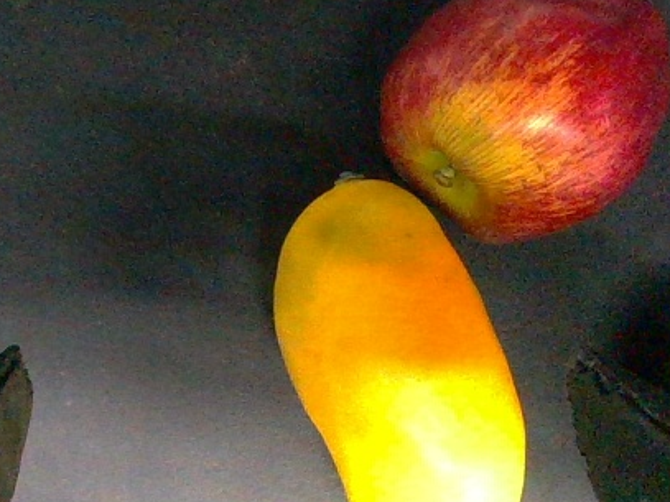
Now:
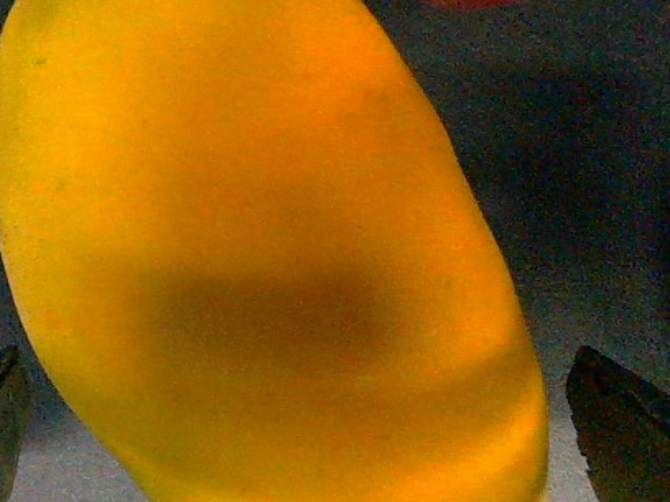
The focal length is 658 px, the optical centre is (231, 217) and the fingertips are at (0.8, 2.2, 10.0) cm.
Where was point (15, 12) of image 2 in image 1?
[305, 229]
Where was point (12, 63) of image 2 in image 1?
[307, 252]
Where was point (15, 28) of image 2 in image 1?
[304, 237]
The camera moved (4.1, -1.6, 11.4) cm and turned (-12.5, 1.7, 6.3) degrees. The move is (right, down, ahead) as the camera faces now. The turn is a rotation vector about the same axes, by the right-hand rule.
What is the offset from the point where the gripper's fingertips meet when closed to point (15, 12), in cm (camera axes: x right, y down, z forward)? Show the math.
Match in image 1: (305, 229)
Lens distortion: small
Without the rotation = (305, 229) rotated by (12.5, -1.7, -6.3) degrees = (279, 77)
Disparity in x = 279 − 15 = 264 px
Pixels from centre = 279 − 231 = 48 px
Depth = (focal length × move right − pixels from centre × move ahead) ÷ disparity = (658 × 4.1 − 48 × 11.4) ÷ 264 = (2697.8 − 547.2) ÷ 264 = 2150.6 ÷ 264 = 8.1 cm
Right of the camera = (x − centre x) × depth ÷ focal length = (15 − 231) × 8.1 ÷ 658 = -2.7 cm
Down from the camera = (y − centre y) × depth ÷ focal length = (12 − 217) × 8.1 ÷ 658 = -2.5 cm
Offset = (right, down, depth) − fingertips = (-2.7, -2.5, 8.1) − (0.8, 2.2, 10.0) = (-3.5, -4.7, -1.9) cm
Would the fingertips close on that exact spot? no
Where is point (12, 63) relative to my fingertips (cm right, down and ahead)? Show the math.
Match in image 1: (307, 252)
Lens distortion: small
Without the rotation = (307, 252) rotated by (12.5, -1.7, -6.3) degrees = (284, 100)
Disparity in x = 284 − 12 = 272 px
Pixels from centre = 284 − 231 = 53 px
Depth = (focal length × move right − pixels from centre × move ahead) ÷ disparity = (658 × 4.1 − 53 × 11.4) ÷ 272 = (2697.8 − 604.2) ÷ 272 = 2093.6 ÷ 272 = 7.7 cm
Right of the camera = (x − centre x) × depth ÷ focal length = (12 − 231) × 7.7 ÷ 658 = -2.6 cm
Down from the camera = (y − centre y) × depth ÷ focal length = (63 − 217) × 7.7 ÷ 658 = -1.8 cm
Offset = (right, down, depth) − fingertips = (-2.6, -1.8, 7.7) − (0.8, 2.2, 10.0) = (-3.4, -4.0, -2.3) cm
Would the fingertips close on that exact spot? no
